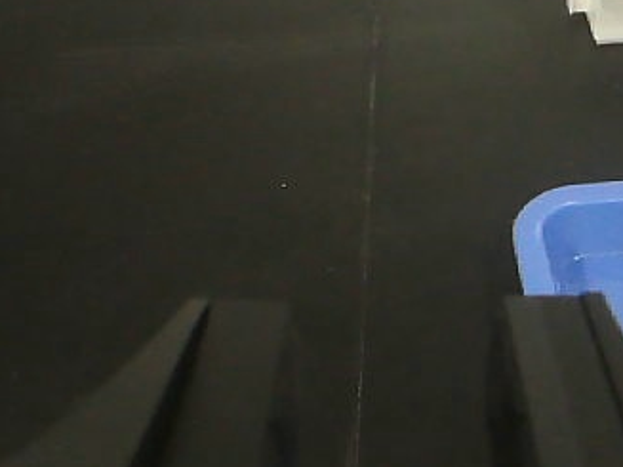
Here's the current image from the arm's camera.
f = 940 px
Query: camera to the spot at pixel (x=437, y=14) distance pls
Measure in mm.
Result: 677 mm
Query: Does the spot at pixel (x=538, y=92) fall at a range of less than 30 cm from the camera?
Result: no
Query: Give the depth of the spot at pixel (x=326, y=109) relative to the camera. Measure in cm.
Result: 60.6 cm
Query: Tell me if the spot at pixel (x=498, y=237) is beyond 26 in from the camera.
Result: no
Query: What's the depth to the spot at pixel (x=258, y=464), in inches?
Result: 3.6 in
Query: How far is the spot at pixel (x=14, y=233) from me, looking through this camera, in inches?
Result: 21.7 in
